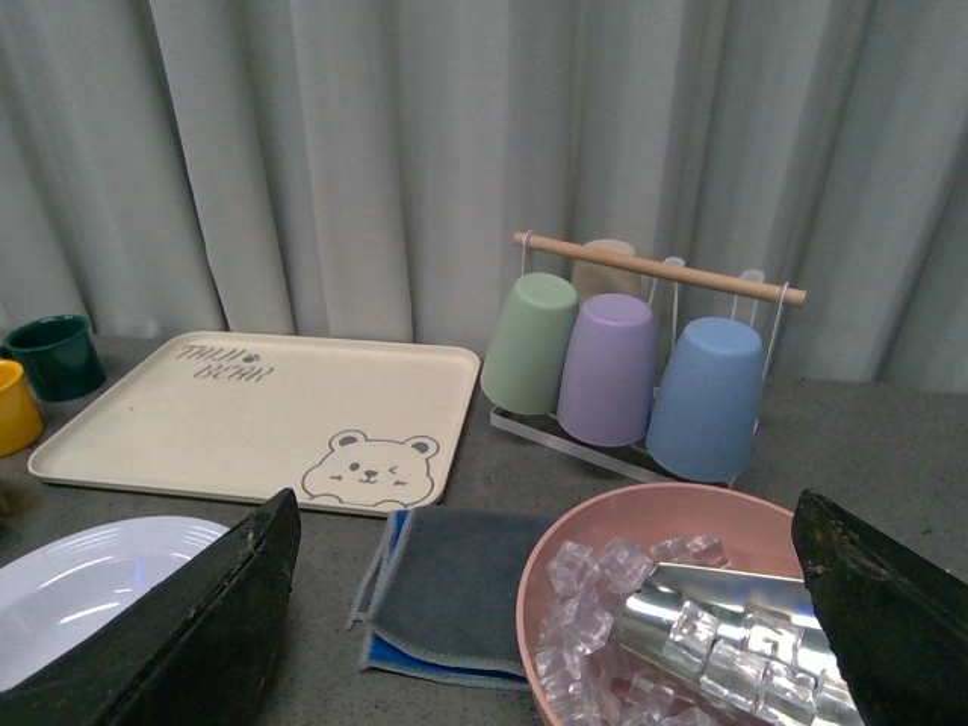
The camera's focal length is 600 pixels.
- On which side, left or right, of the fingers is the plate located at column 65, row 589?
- left
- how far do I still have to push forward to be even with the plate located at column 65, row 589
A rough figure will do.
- 8 in
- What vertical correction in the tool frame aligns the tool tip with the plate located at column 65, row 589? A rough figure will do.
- 10 in down
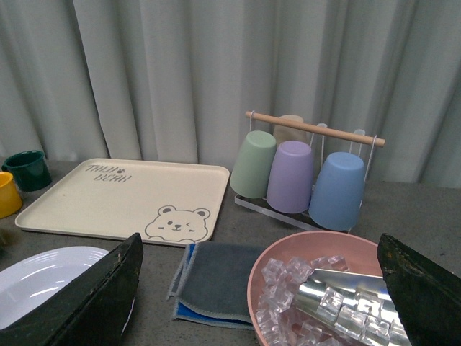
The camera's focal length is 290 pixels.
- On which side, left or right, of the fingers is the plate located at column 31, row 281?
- left
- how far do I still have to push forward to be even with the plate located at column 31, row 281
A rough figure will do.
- 8 in
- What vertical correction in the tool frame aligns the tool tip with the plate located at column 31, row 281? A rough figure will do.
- 10 in down
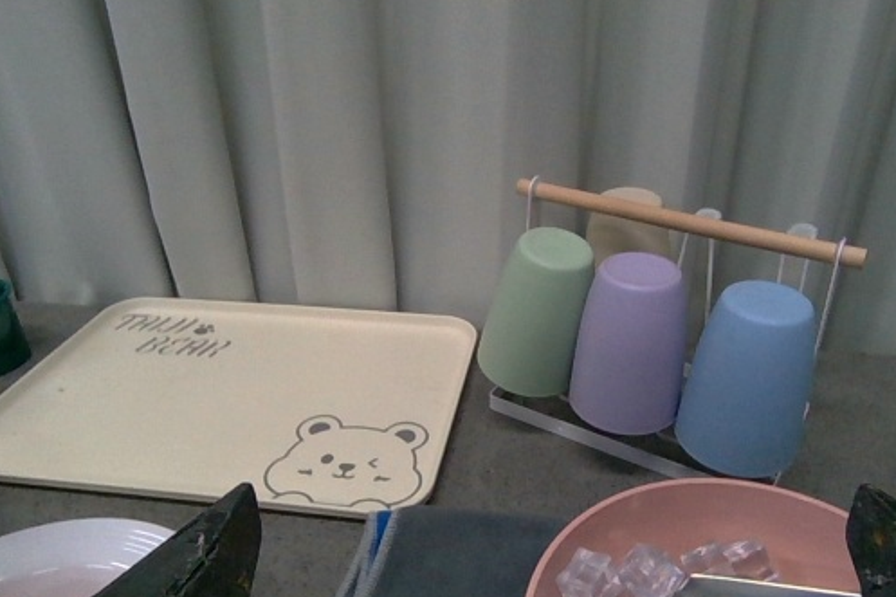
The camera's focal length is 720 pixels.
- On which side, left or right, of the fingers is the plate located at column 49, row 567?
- left
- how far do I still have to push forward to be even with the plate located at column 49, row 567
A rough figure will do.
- 9 in
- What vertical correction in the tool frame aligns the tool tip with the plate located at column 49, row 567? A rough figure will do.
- 10 in down
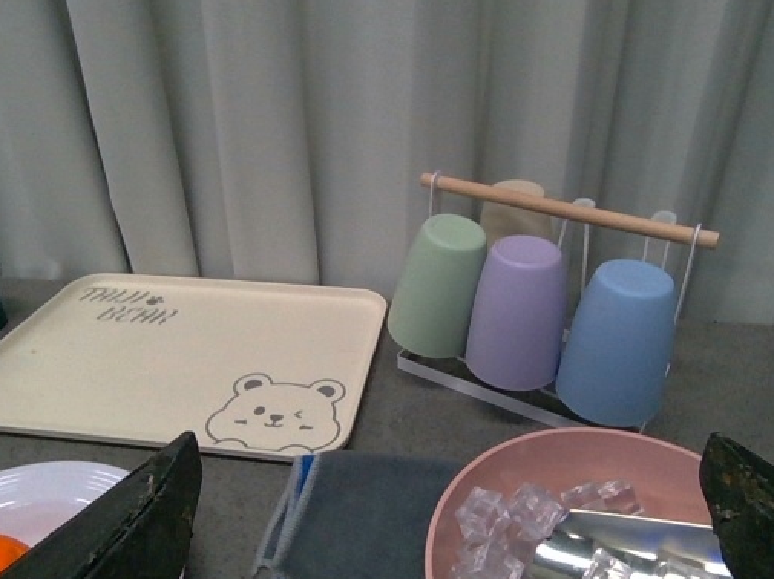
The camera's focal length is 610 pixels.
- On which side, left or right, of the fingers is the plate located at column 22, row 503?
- left
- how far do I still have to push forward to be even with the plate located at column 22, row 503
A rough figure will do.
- 9 in
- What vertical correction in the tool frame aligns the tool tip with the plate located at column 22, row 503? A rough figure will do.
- 10 in down
